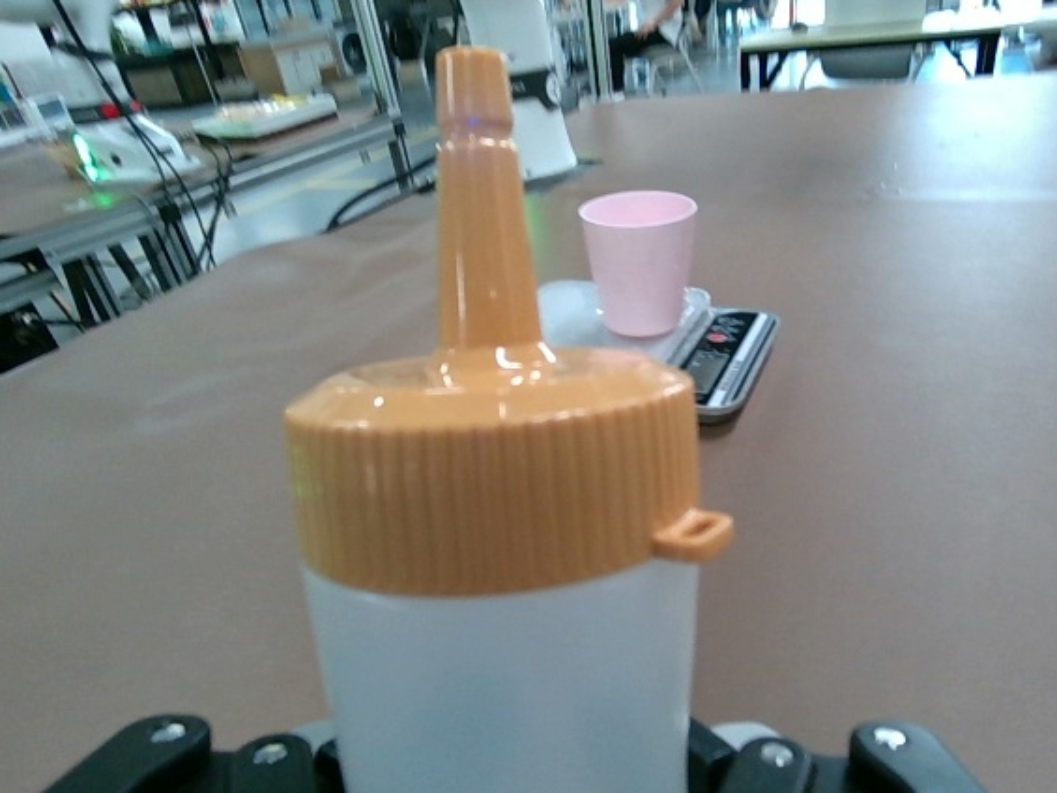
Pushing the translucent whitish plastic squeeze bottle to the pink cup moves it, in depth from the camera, farther
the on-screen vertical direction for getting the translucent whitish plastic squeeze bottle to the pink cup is up
